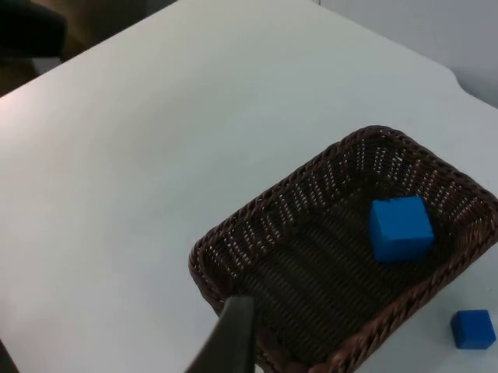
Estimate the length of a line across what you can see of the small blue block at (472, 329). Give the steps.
Actual size ≈ 3.9 cm
Edges: (472, 310), (473, 349)
Size in the image = √((473 - 472)² + (349 - 310)²) = 39 px
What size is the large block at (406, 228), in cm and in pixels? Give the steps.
Actual size ≈ 6.4 cm
Edges: (369, 232), (431, 226)
Size in the image = √((431 - 369)² + (232 - 226)²) = 62 px
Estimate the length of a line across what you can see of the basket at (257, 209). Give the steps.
Actual size ≈ 19.3 cm
Edges: (287, 177), (408, 317)
Size in the image = √((408 - 287)² + (317 - 177)²) = 185 px
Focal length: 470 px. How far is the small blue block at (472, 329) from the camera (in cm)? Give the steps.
Depth = focal length × actual size / size in the image = 470 × 3.9 / 39 = 47.0 cm
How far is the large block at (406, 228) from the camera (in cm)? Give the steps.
Depth = focal length × actual size / size in the image = 470 × 6.4 / 62 = 48.5 cm
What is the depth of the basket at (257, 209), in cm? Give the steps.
Depth = focal length × actual size / size in the image = 470 × 19.3 / 185 = 49.0 cm
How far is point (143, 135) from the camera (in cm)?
69.1
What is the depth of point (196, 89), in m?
0.74
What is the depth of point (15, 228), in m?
0.61
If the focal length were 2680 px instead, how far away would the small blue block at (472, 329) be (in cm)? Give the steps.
Depth = focal length × actual size / size in the image = 2680 × 3.9 / 39 = 268.0 cm
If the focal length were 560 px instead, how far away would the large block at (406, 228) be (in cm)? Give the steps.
Depth = focal length × actual size / size in the image = 560 × 6.4 / 62 = 57.8 cm
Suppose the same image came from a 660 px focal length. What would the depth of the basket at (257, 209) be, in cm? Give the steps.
Depth = focal length × actual size / size in the image = 660 × 19.3 / 185 = 68.9 cm
